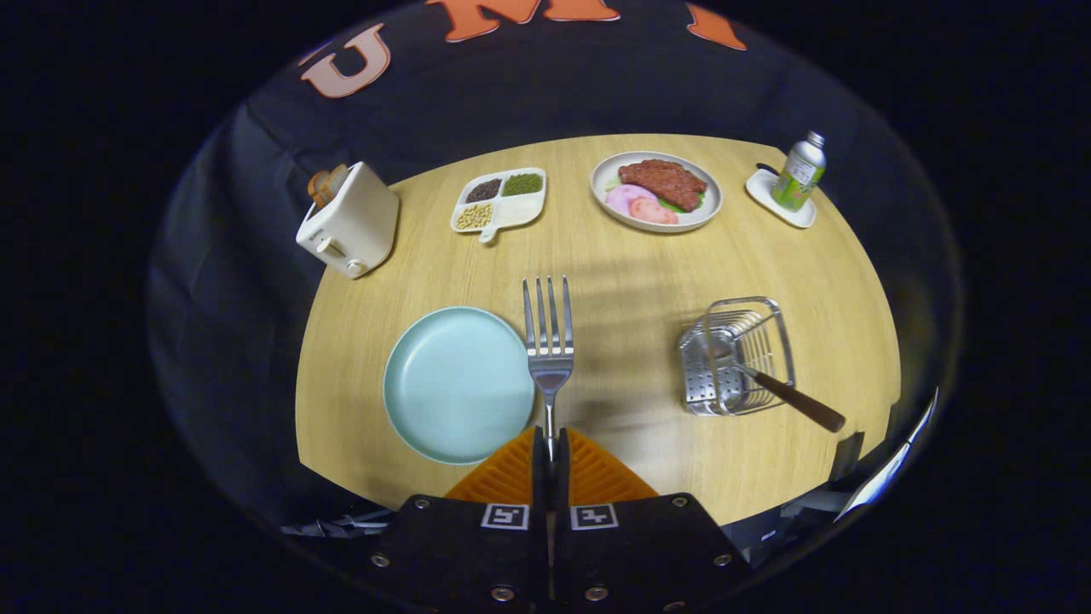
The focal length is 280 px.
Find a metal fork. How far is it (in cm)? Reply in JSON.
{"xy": [551, 355], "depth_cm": 15.4}
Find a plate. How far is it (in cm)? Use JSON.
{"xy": [456, 378], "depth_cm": 32.7}
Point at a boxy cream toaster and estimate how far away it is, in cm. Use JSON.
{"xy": [346, 228], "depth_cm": 34.3}
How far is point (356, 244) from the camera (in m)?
0.383
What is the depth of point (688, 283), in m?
0.315
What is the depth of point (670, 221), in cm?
34.9
